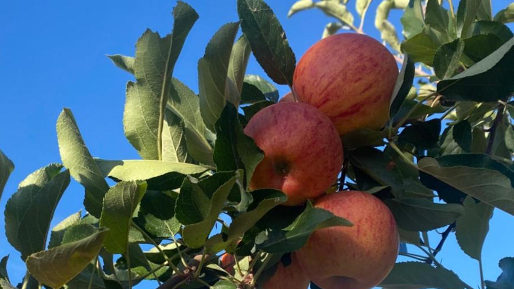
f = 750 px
[INFO] depth to the apple leaf near (215, 72) (centimetres): 47.1
